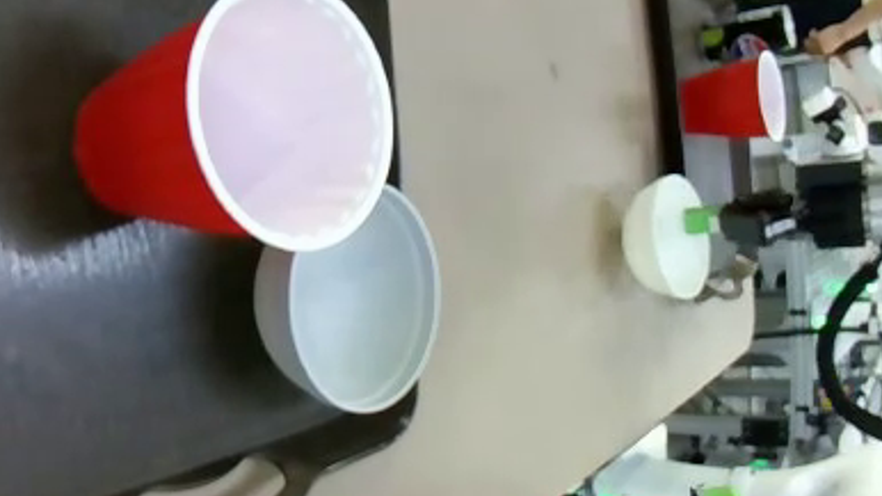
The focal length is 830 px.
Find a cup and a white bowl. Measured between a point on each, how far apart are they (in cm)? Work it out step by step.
Cup: at (250, 126), depth ~ 34.6 cm
White bowl: at (350, 309), depth ~ 44.5 cm
Offset across the image ~ 9.6 cm
Depth offset = 44.5 - 34.6 = 9.9 cm
Total distance = sqrt(offset across the image**2 + depth offset**2) = sqrt(9.6**2 + 9.9**2) = 13.8 cm
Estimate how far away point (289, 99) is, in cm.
33.5
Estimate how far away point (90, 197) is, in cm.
35.4
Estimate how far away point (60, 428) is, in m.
0.334
